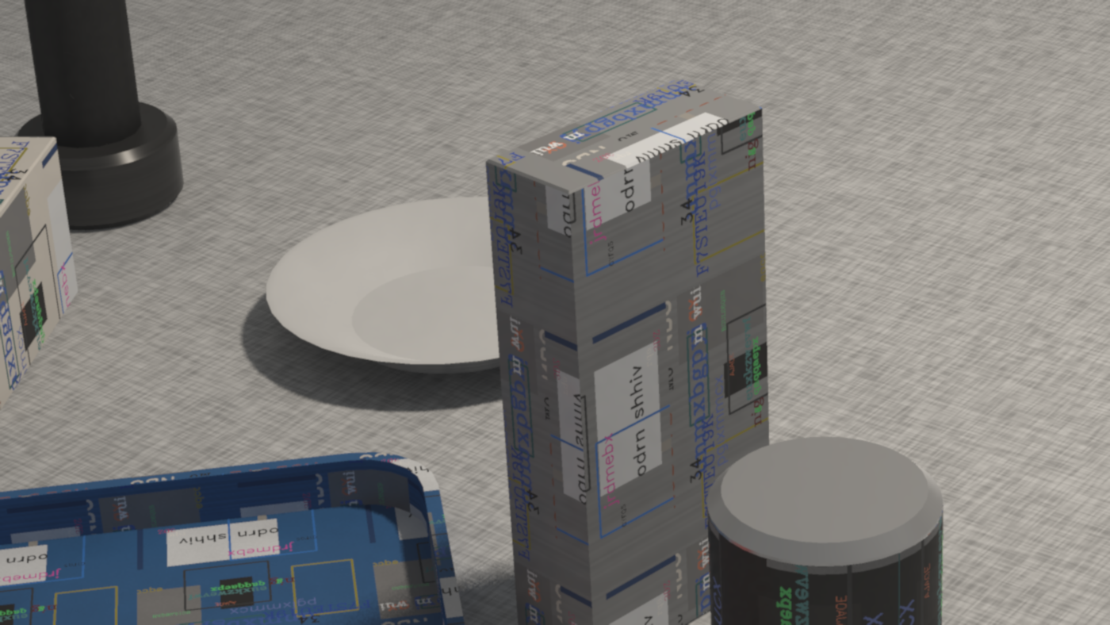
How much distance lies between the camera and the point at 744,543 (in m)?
0.768

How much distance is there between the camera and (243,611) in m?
0.963

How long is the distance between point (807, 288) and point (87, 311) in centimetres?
30.3

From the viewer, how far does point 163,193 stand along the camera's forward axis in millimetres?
1262

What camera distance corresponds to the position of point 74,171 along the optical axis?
1238mm

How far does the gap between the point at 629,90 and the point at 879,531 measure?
2.056 feet

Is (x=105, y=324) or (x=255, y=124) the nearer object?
(x=105, y=324)

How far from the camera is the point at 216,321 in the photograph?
116.8cm

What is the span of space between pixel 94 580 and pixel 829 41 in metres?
0.567

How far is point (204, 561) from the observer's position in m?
0.994

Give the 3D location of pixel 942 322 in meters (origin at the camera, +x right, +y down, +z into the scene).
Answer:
(0.157, 0.004, 1.133)

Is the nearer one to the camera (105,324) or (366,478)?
(366,478)

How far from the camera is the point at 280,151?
1.322 meters

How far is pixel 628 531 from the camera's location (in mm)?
910

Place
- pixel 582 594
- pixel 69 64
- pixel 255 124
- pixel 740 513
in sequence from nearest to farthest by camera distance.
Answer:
pixel 740 513
pixel 582 594
pixel 69 64
pixel 255 124

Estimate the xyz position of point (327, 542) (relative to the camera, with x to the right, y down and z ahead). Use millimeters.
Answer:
(-81, 82, 1001)

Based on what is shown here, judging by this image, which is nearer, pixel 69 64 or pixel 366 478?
pixel 366 478

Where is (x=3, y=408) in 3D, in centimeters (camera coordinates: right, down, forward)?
(-21.8, 3.8, 111.0)

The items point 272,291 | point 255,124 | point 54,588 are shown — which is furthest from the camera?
point 255,124

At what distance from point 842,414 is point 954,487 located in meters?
0.068

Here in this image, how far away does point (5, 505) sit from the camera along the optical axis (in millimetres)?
1004

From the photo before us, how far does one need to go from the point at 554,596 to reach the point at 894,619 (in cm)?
17.8

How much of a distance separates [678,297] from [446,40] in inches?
22.43
